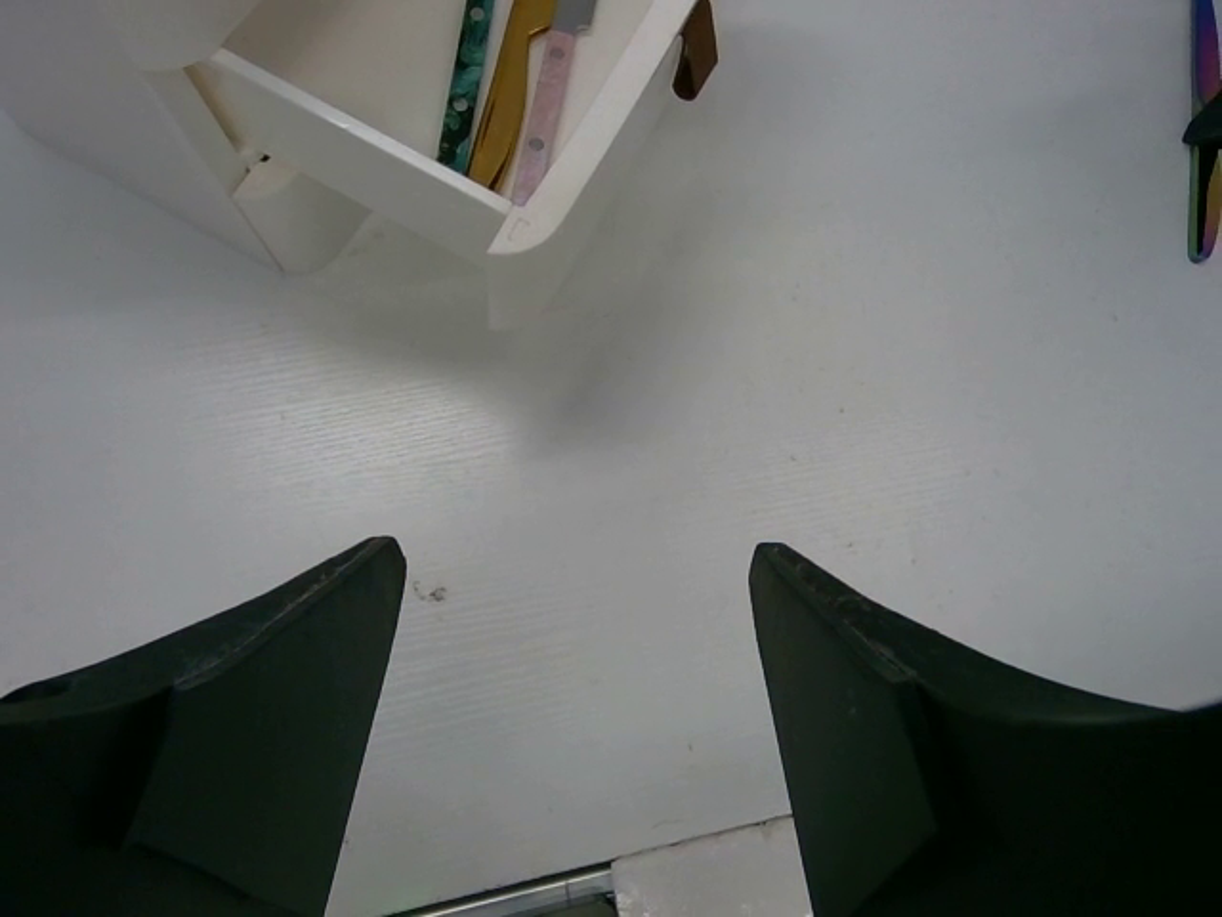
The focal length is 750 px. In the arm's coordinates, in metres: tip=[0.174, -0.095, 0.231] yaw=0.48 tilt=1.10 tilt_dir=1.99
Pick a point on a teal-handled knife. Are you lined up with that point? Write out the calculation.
Teal-handled knife: at (468, 81)
Spot straight below the gripper: (543, 600)
Offset right in the image ~ -0.039 m
Offset up in the image ~ 0.214 m
Image right, in the arm's axes = (cos(yaw), sin(yaw)) = (cos(0.48), sin(0.48)) = (0.887, 0.462)
Image up, in the arm's axes = (-sin(yaw), cos(yaw)) = (-0.462, 0.887)
Move = offset right * image right + offset up * image up = -0.039 * (0.887, 0.462) + 0.214 * (-0.462, 0.887) = (-0.133, 0.172) m
Goal = tip + move = (0.174, -0.095) + (-0.133, 0.172) = (0.041, 0.077) m
Length of the move = sqrt((-0.133)**2 + 0.172**2) = 0.217 m
Lined up (within 0.02 m)? 0.217 >= 0.02, so no
